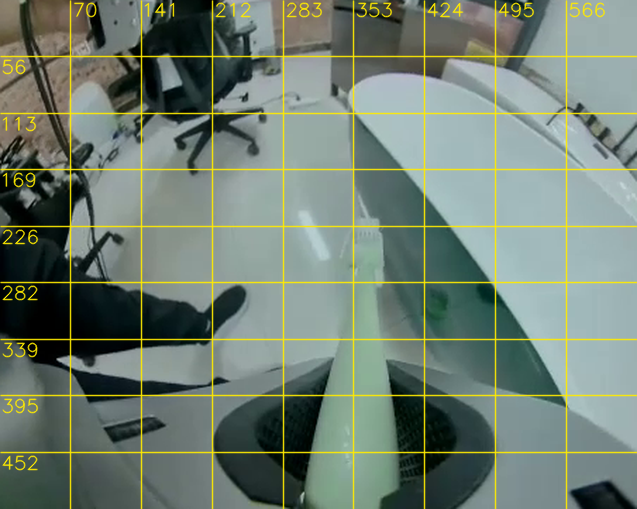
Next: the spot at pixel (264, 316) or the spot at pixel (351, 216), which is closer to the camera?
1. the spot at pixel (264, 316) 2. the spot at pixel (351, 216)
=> 1
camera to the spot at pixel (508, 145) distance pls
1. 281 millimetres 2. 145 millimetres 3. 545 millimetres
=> 3
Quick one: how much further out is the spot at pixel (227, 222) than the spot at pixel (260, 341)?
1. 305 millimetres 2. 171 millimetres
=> 1
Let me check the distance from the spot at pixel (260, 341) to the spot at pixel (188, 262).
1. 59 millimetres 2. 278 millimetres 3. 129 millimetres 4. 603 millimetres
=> 4
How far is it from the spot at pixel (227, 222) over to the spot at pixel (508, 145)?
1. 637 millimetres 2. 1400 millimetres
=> 2
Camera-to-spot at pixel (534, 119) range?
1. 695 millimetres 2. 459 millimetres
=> 2
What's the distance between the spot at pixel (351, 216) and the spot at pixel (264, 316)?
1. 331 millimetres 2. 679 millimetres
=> 2
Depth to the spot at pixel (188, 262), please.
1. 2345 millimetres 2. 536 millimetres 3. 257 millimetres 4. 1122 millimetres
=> 4
